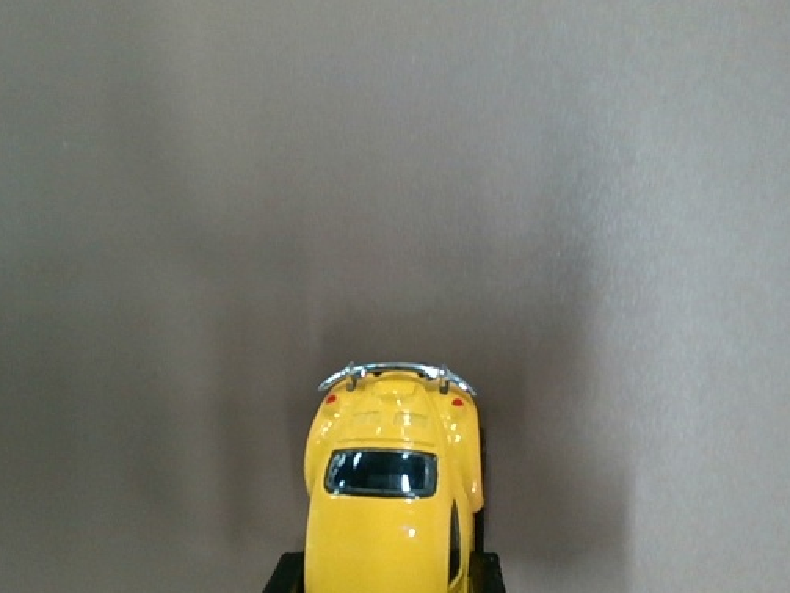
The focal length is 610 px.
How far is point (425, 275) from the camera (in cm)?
16.2
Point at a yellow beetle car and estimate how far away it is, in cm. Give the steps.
Pixel: (392, 463)
Edge pixels: (306, 544), (474, 544)
Apparent size = 474 − 306 = 168 px
Actual size ≈ 3.8 cm
Depth = focal length × actual size ÷ apparent size = 610 × 3.8 ÷ 168 = 13.8 cm
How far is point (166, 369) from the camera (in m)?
0.175
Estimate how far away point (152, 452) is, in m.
0.179
